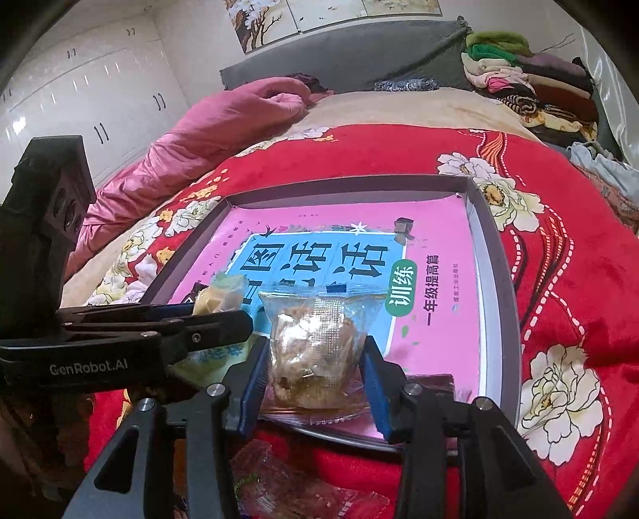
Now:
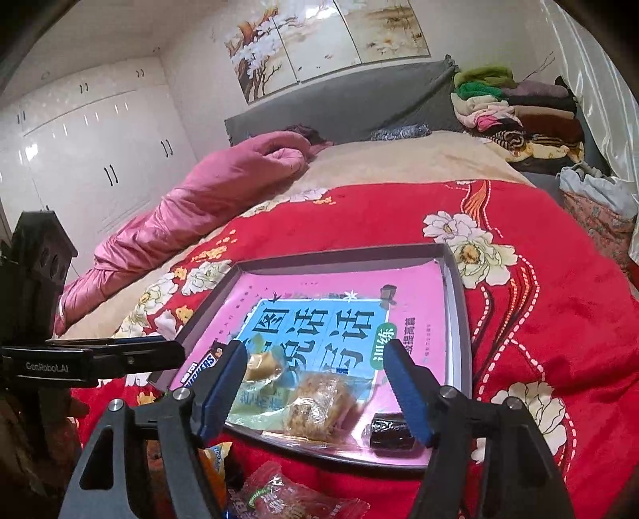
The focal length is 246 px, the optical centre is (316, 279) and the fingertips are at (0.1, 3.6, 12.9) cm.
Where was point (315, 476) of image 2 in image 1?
[317, 461]
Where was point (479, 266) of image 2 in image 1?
[505, 209]
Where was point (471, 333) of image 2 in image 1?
[506, 280]
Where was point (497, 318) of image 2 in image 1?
[532, 266]
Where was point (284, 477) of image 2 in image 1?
[275, 461]
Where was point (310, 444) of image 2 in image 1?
[311, 418]
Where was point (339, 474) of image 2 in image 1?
[349, 459]
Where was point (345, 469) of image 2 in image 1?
[357, 453]
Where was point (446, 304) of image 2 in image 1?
[473, 244]
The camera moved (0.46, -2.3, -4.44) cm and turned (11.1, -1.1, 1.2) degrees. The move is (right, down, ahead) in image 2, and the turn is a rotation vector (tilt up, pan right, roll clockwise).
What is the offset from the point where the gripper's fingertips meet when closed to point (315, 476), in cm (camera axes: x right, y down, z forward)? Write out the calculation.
Match in image 1: (317, 461)
Lens distortion: too large to triangulate
Depth by eye ~ 12.4 cm
Right of the camera ~ -0.1 cm
Down from the camera ~ 13.0 cm
Offset = (right, down, depth) - fingertips = (-0.1, 13.0, 12.4) - (0.1, 3.6, 12.9) = (-0.2, 9.4, -0.5) cm
Is that point where the fingertips would close? no
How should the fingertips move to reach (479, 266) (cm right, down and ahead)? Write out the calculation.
Match in image 1: (505, 209)
Lens distortion: too large to triangulate
Depth by eye ~ 23.5 cm
Right of the camera ~ 18.6 cm
Down from the camera ~ -1.5 cm
Offset = (right, down, depth) - fingertips = (18.6, -1.5, 23.5) - (0.1, 3.6, 12.9) = (18.5, -5.1, 10.6) cm
Is that point where the fingertips would close? no
